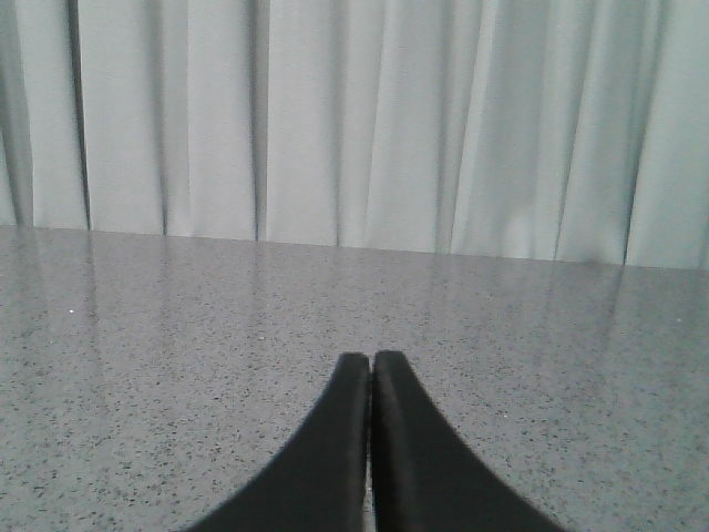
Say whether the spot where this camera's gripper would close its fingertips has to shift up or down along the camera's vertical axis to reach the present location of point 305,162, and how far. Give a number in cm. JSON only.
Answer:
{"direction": "up", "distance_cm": 13.9}

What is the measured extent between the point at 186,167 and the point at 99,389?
1.446 ft

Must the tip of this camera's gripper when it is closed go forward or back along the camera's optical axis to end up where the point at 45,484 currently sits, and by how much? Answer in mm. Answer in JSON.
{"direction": "forward", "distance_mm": 168}

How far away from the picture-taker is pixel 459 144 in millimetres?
738

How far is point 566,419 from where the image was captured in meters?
0.37

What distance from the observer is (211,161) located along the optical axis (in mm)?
749

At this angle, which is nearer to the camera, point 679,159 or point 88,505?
point 88,505

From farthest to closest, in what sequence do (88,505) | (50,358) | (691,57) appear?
1. (691,57)
2. (50,358)
3. (88,505)

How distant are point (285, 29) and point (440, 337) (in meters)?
0.44

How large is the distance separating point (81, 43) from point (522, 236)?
0.64 meters

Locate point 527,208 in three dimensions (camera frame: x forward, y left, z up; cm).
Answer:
(76.0, -25.6, 4.6)

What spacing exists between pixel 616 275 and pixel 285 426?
20.67 inches

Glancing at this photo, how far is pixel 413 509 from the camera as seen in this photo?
0.07m

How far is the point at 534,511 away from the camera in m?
0.07

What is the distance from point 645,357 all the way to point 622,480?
191mm

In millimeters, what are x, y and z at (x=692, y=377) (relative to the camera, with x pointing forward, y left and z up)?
(442, -280, -108)

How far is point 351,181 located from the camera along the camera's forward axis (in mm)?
764

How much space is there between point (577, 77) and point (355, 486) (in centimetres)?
73.9

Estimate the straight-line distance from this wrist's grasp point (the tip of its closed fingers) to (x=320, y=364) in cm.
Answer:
32.0

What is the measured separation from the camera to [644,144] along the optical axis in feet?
2.35

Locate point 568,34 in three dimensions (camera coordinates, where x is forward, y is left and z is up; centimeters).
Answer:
(69.3, -28.4, 26.0)

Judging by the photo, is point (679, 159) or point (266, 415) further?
point (679, 159)

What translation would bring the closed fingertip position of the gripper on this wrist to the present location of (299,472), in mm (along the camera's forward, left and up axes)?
(-47, 6, -1)

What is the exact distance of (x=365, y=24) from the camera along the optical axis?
2.334 feet

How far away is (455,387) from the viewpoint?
40.8cm

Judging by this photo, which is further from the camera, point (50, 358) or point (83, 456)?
point (50, 358)

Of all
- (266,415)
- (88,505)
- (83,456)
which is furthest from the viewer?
(266,415)
